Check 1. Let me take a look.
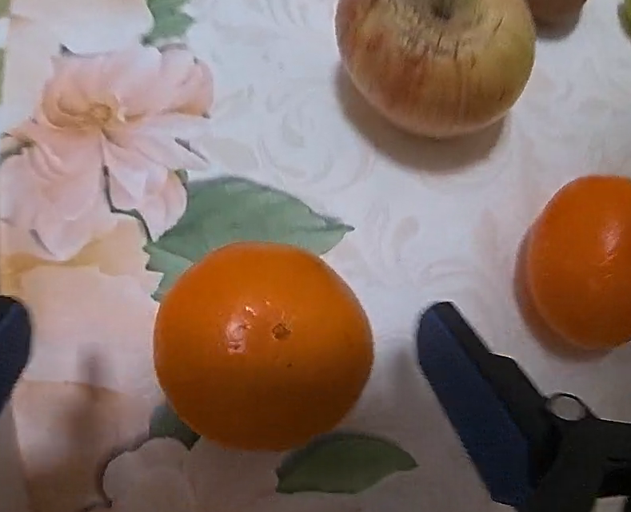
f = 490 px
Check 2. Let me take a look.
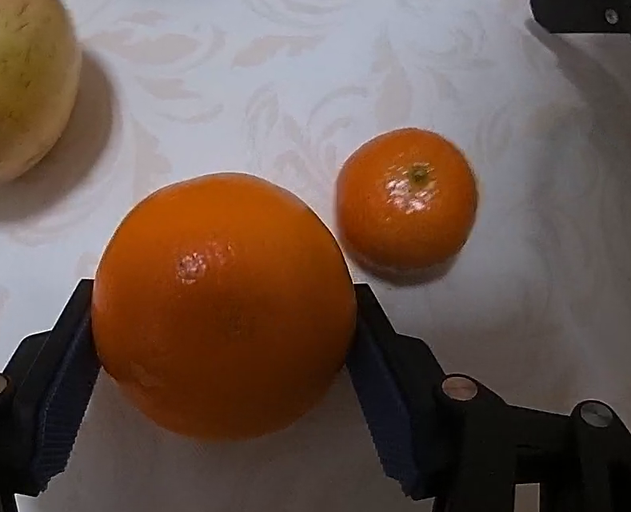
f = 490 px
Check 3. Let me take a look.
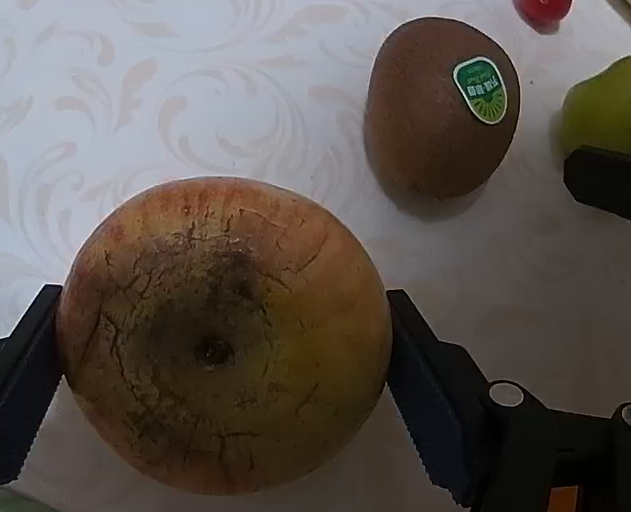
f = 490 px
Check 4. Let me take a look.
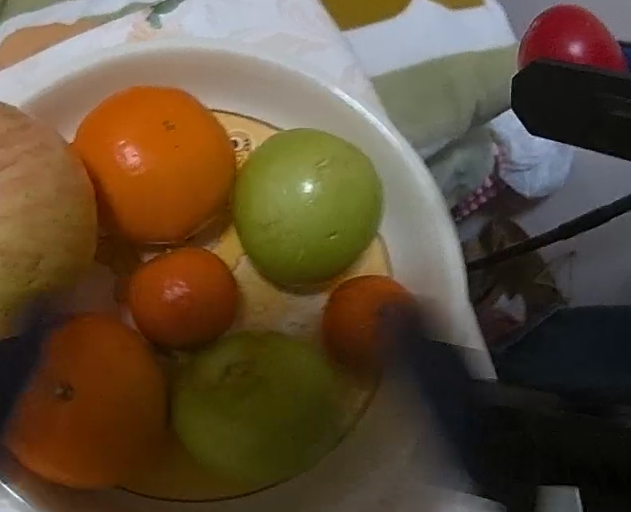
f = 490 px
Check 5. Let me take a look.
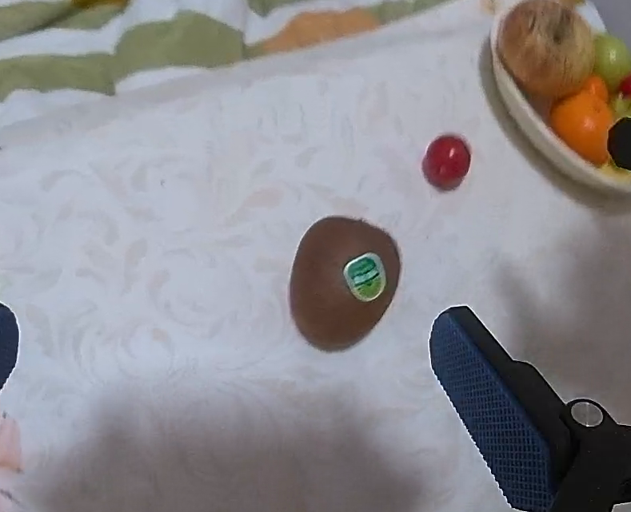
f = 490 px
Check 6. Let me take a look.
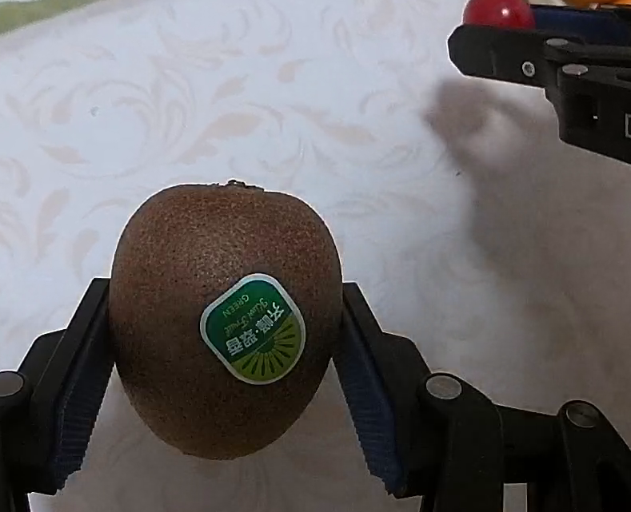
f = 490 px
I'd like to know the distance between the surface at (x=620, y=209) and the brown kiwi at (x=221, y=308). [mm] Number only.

224

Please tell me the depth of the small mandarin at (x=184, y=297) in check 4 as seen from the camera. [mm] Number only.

151

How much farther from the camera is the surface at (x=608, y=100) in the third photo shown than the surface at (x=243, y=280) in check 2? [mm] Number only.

64

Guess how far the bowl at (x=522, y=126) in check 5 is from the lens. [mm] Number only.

324

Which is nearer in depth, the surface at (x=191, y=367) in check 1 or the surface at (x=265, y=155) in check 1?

surface at (x=191, y=367) in check 1

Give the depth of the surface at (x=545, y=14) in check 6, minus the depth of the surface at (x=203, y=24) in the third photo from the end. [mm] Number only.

-66

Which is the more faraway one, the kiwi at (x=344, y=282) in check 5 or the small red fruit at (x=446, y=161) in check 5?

small red fruit

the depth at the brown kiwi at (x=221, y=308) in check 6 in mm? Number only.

89

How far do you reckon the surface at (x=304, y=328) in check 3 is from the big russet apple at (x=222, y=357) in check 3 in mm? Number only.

15

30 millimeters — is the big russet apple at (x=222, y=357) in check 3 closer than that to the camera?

nope

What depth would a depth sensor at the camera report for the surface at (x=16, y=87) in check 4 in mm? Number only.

204

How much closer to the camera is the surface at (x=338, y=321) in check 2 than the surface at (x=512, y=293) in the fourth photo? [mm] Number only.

644

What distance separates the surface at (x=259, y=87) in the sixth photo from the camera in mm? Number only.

199

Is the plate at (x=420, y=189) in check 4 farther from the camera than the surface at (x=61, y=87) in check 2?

yep

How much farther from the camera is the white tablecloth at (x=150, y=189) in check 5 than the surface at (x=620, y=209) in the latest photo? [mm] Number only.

39

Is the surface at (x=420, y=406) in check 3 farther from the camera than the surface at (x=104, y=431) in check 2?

nope

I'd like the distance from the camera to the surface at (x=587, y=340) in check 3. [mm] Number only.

164

